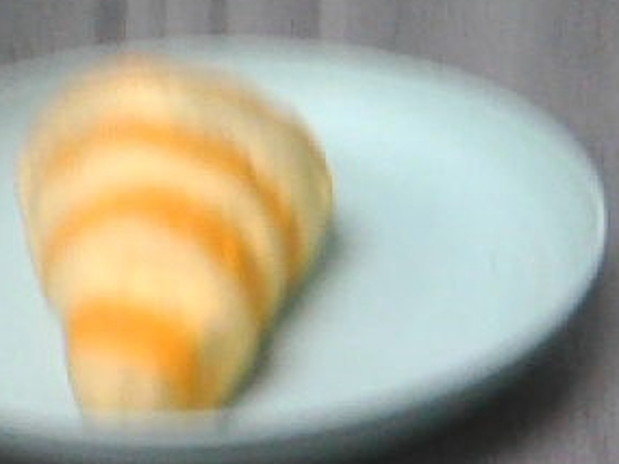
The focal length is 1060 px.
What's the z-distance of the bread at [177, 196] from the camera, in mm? 245
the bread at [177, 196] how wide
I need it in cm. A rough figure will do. 8
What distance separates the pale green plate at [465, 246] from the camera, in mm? 295
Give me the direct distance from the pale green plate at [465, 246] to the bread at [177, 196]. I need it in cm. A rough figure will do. 9
